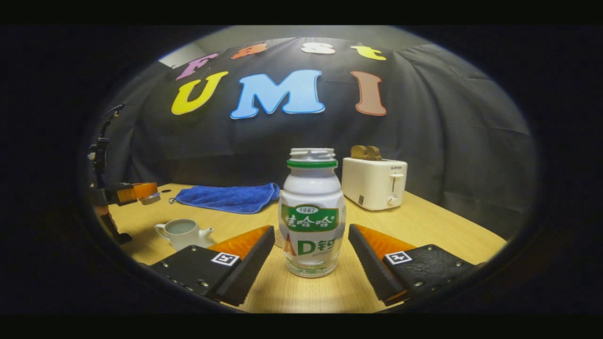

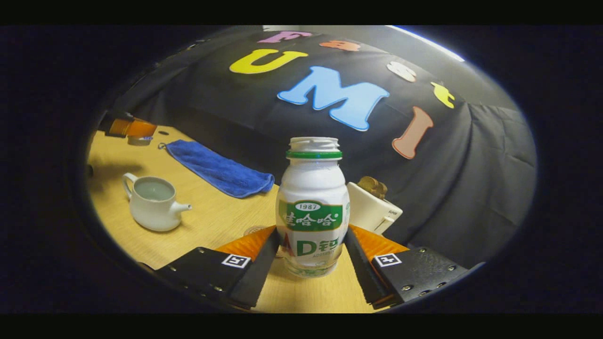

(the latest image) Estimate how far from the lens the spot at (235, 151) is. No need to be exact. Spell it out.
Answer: forty-nine centimetres
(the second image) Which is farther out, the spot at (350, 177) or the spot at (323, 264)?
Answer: the spot at (350, 177)
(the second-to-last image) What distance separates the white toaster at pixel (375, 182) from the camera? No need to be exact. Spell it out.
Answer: thirty-three centimetres
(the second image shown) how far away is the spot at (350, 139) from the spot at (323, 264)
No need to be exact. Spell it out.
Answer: forty-seven centimetres
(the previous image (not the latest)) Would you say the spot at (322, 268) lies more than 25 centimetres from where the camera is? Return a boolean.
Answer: false
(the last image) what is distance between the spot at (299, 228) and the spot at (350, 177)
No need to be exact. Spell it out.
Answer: forty-six centimetres
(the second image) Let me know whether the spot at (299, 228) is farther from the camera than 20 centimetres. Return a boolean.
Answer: false
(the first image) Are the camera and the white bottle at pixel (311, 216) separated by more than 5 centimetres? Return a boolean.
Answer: true
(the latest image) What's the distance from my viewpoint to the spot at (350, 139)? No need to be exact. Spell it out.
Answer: forty-eight centimetres
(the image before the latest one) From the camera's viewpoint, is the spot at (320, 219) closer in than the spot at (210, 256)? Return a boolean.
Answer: false
